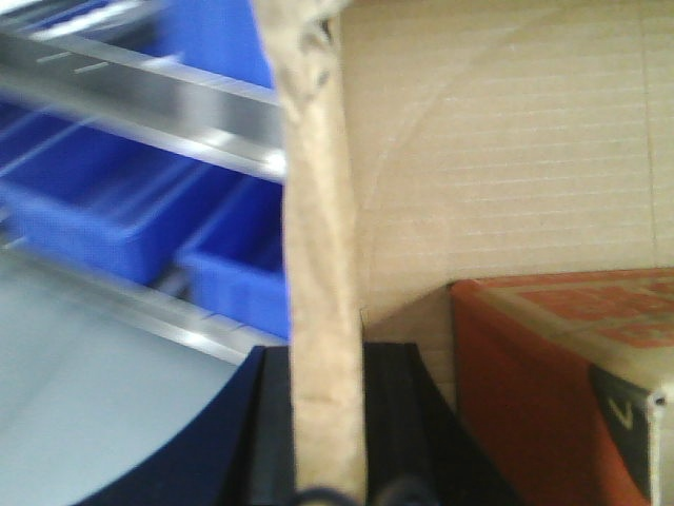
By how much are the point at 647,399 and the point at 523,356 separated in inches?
1.81

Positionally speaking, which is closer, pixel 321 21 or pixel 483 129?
pixel 321 21

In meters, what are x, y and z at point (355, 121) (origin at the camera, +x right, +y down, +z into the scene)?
(0.012, -0.042, 0.205)

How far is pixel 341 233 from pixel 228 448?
1.35 inches

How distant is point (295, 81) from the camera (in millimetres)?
67

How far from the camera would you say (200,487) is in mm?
65

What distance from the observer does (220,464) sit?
0.070 meters

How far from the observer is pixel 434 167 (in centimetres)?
23.0

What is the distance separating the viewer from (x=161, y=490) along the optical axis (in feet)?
0.212

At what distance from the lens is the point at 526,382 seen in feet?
0.490

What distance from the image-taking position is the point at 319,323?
0.244ft

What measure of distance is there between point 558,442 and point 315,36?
0.416 feet

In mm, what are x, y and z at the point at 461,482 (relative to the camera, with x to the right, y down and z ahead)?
(18, 33, 69)

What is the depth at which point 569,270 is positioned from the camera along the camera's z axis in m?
0.247

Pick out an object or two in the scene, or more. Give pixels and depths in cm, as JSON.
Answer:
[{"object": "orange-red carton", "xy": [548, 390], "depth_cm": 14.0}]
